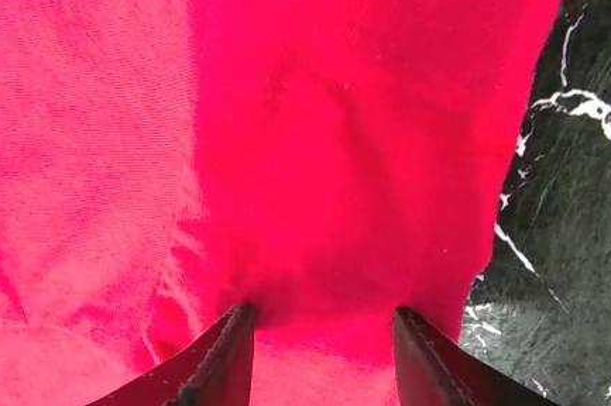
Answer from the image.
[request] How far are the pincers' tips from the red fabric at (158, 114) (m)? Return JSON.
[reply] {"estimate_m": 0.067}
